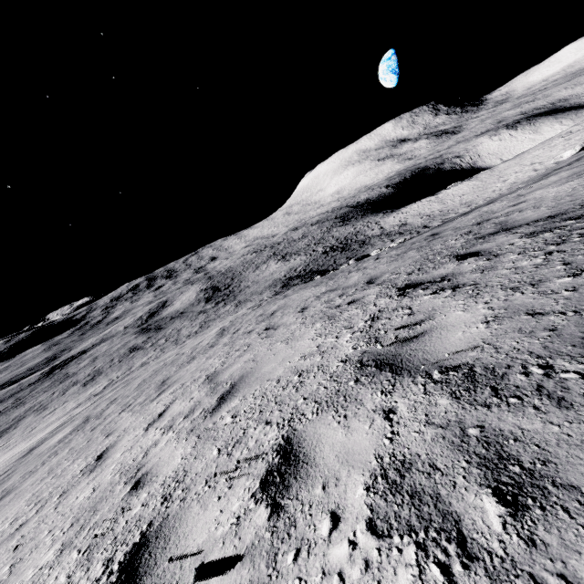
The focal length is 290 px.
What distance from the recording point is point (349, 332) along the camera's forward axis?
3816 mm

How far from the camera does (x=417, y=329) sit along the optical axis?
2.74m

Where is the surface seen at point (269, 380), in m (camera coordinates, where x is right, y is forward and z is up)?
(-0.28, 3.67, -1.12)

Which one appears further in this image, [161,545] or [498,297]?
[498,297]

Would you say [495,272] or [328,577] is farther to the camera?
[495,272]

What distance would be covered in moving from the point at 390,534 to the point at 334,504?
0.33 m

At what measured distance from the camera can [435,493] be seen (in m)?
1.18

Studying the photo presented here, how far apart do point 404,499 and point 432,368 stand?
0.99 m

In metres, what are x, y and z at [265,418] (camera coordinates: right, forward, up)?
(-0.24, 2.71, -1.17)

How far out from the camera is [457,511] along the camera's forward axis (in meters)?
1.07

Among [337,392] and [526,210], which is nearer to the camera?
[337,392]

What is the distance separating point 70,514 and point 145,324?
73594 millimetres

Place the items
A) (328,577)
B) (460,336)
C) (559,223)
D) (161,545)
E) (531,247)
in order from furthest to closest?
(559,223)
(531,247)
(460,336)
(161,545)
(328,577)

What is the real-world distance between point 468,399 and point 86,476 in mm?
5367

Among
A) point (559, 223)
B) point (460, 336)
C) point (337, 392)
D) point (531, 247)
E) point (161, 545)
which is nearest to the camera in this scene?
point (161, 545)

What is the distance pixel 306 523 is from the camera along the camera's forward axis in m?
1.38

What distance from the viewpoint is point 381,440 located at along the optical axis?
5.32 ft

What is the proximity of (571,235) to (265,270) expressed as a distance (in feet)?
210

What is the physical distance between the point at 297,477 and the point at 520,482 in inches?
43.8

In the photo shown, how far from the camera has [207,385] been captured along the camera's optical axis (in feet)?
17.5

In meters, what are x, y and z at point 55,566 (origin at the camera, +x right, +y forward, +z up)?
(-1.93, 2.38, -2.23)

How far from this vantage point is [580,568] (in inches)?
30.7

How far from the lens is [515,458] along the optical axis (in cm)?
113
